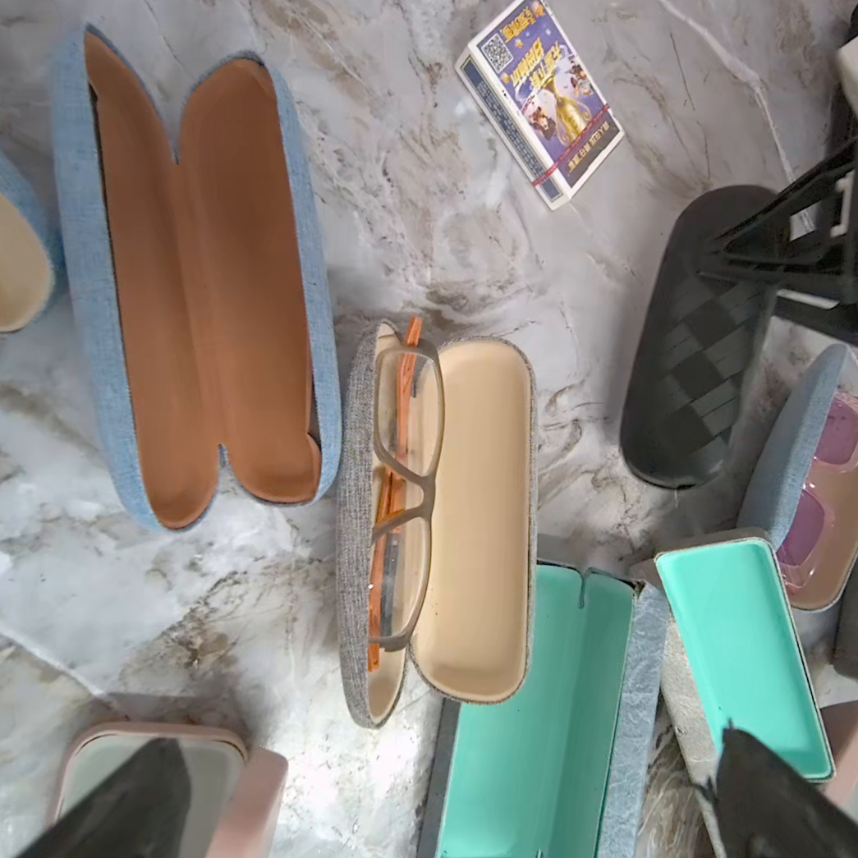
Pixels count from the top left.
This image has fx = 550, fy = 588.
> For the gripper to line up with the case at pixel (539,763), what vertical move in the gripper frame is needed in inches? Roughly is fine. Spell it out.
down: seven inches
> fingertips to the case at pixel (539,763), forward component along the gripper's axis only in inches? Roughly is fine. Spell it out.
five inches
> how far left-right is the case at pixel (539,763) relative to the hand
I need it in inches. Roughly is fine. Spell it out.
right: two inches
